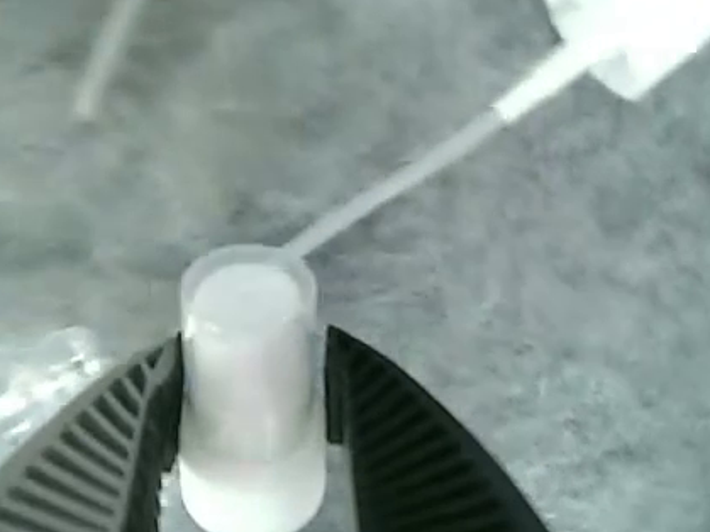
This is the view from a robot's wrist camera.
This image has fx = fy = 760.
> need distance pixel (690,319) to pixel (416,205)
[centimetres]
Roughly 6.2cm
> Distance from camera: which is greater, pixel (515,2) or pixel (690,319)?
Pixel (690,319)
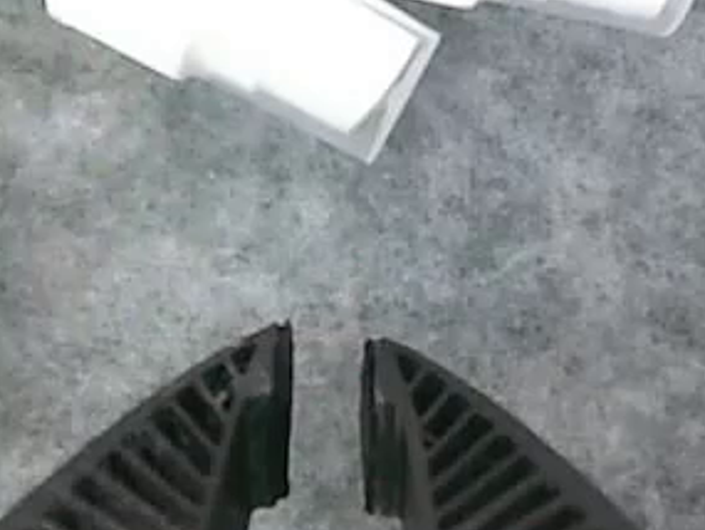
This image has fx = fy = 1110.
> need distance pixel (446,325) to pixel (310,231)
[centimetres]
Roughly 2.3cm
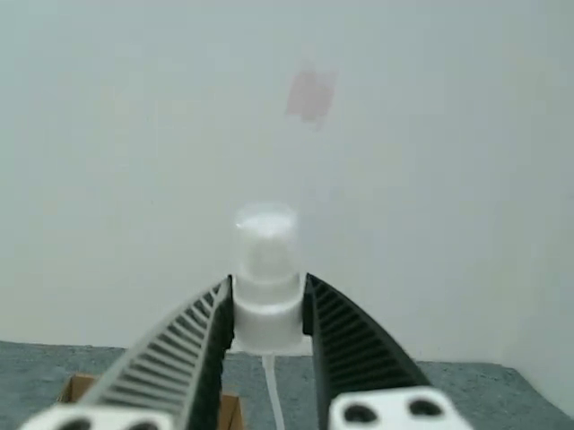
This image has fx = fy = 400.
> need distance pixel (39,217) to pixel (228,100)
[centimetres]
Roughly 25.5cm
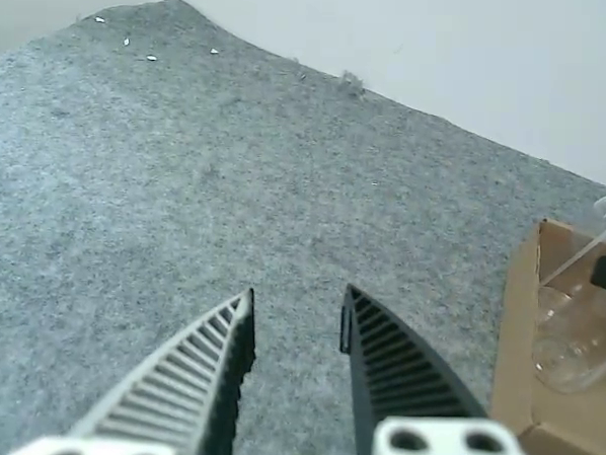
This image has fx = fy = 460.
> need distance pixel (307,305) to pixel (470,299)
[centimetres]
Roughly 11.3cm
